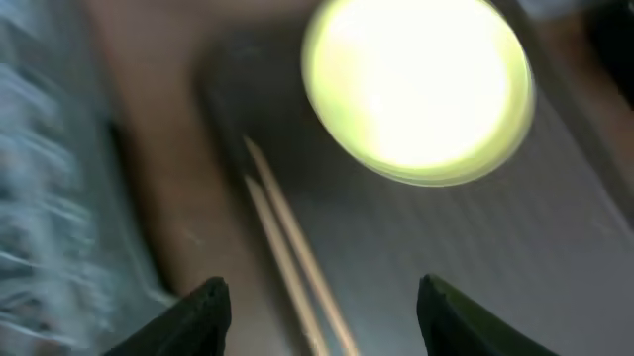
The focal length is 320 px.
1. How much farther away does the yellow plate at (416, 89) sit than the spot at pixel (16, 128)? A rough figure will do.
By about 0.09 m.
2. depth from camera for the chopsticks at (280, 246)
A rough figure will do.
It's 0.25 m away.
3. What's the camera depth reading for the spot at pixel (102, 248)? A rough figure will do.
Roughly 0.20 m from the viewpoint.
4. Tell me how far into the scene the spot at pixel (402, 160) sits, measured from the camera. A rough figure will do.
The depth is 0.27 m.
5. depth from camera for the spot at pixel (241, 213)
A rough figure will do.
Roughly 0.25 m.
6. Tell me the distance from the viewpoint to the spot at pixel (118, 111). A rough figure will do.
The spot at pixel (118, 111) sits about 0.27 m away.
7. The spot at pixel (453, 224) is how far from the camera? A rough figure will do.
It's 0.26 m away.
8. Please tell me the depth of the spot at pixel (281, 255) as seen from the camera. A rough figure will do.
Approximately 0.25 m.
